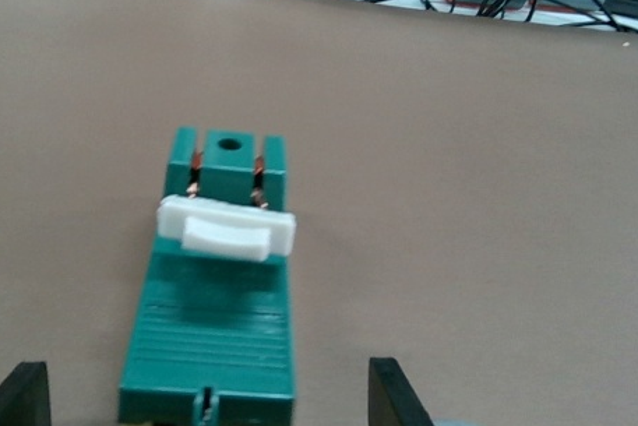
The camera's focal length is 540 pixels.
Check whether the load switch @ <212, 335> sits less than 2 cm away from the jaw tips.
No.
